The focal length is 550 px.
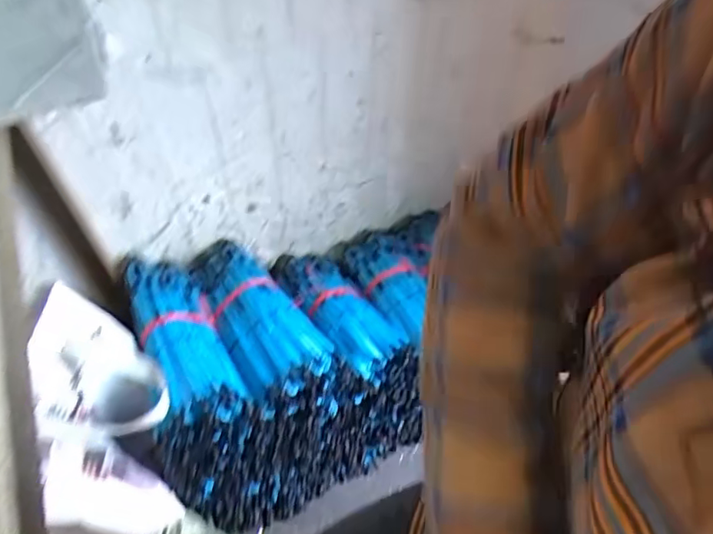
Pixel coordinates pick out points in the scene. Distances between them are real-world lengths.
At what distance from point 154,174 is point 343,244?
0.373 meters

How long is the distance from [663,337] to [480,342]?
12.4cm

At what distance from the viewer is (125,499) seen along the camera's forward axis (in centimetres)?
67.5

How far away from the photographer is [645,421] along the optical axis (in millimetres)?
183

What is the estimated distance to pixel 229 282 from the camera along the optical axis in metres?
0.812

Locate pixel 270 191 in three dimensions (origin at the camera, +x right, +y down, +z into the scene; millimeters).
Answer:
(-137, -121, 877)

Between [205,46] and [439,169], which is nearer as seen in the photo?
[205,46]

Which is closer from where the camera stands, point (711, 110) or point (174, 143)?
point (711, 110)

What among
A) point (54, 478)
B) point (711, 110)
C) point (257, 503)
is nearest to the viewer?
point (711, 110)

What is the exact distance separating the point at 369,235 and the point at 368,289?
0.135 metres

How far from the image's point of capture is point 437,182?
3.302 feet

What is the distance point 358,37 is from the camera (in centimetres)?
75.1

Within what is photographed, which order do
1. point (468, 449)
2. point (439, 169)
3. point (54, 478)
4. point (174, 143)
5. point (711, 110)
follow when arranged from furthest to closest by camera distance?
point (439, 169), point (174, 143), point (54, 478), point (468, 449), point (711, 110)

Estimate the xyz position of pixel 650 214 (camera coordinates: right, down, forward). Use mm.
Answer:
(119, -21, 218)

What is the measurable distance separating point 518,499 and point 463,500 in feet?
0.094

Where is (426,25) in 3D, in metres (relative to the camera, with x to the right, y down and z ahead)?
(0.101, -0.349, 0.788)

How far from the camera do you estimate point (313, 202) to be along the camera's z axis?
93.1cm

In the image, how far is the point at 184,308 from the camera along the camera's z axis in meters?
0.766

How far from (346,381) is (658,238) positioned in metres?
0.588

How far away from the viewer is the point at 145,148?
28.68 inches

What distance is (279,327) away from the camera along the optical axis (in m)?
0.748

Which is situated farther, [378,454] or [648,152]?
[378,454]

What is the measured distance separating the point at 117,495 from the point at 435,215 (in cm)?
68.8
